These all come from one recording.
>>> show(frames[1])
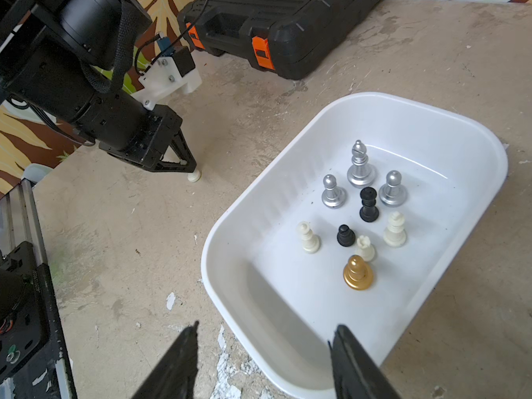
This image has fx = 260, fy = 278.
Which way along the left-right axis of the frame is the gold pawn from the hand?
Right

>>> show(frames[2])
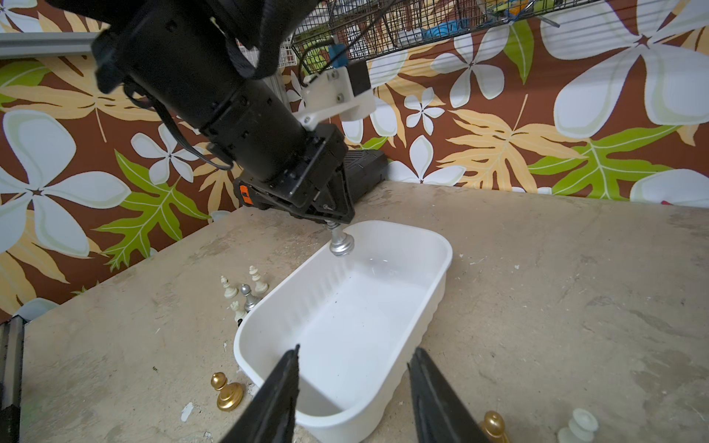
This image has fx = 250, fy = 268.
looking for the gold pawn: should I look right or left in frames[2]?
Left

